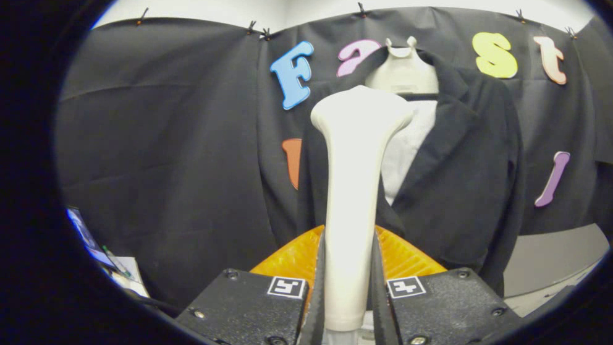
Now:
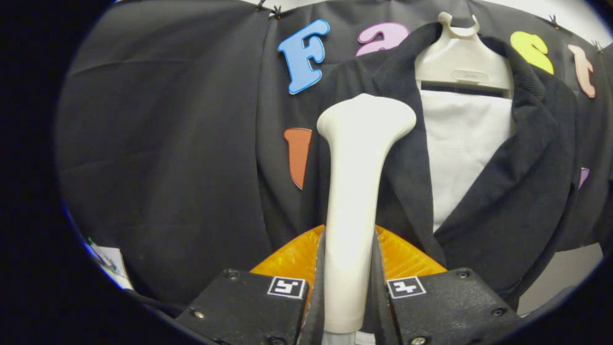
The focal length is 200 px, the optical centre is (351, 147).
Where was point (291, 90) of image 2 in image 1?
[285, 106]
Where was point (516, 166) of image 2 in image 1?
[438, 149]
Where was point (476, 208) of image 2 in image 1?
[416, 182]
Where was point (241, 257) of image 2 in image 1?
[250, 259]
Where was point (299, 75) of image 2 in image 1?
[291, 93]
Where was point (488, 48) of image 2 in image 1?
[424, 62]
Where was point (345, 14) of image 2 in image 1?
[326, 34]
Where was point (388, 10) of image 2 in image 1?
[362, 27]
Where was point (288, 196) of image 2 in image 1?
[289, 200]
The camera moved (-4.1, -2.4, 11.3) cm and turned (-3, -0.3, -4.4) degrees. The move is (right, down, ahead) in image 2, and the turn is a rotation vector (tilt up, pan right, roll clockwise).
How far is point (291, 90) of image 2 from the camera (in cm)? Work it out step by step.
Same point in image 1: (285, 106)
Lens distortion: too large to triangulate
Depth by eye ≈ 74.2 cm
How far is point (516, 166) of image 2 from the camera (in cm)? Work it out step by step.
Same point in image 1: (438, 149)
Lens distortion: too large to triangulate
Depth by eye ≈ 14.8 cm
